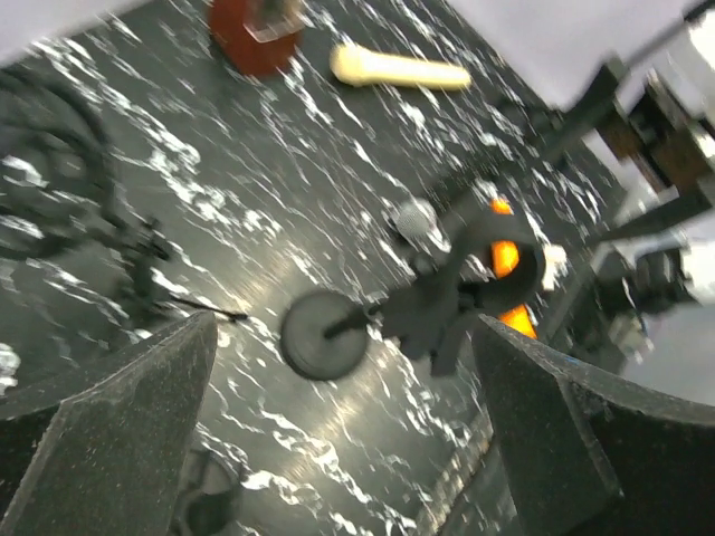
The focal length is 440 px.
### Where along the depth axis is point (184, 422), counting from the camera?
0.122 m

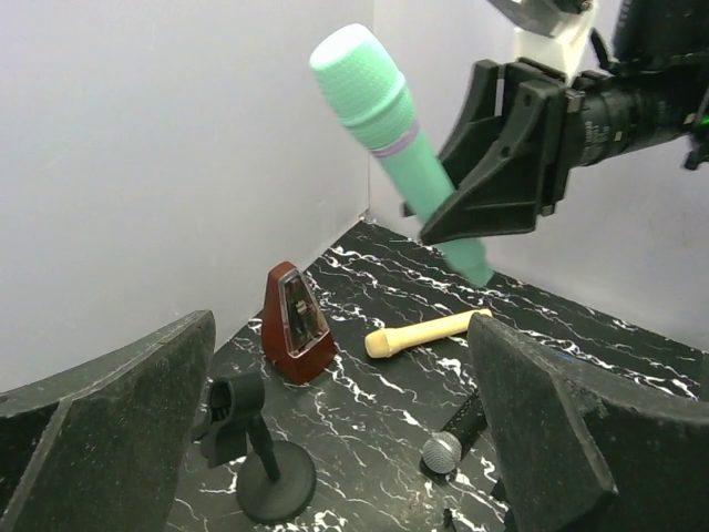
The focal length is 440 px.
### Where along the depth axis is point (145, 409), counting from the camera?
0.099 m

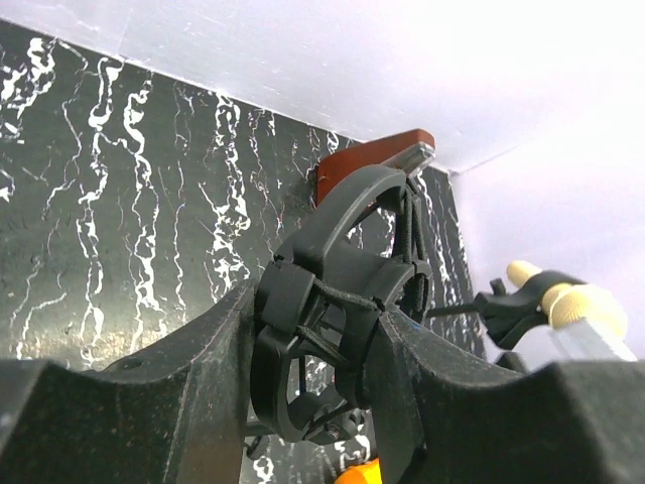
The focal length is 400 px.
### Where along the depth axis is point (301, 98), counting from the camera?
0.643 m

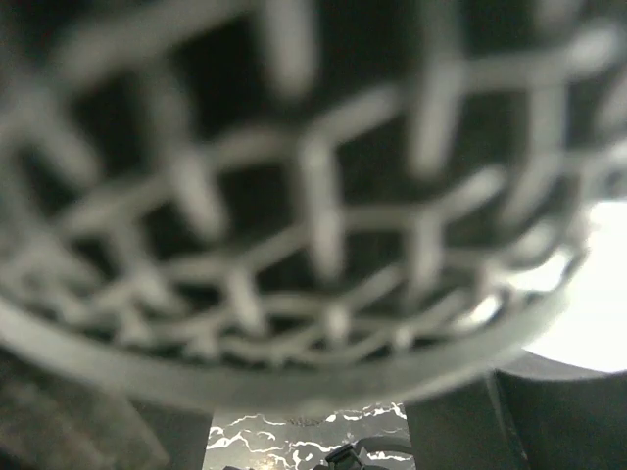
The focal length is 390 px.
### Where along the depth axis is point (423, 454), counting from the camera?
0.103 m

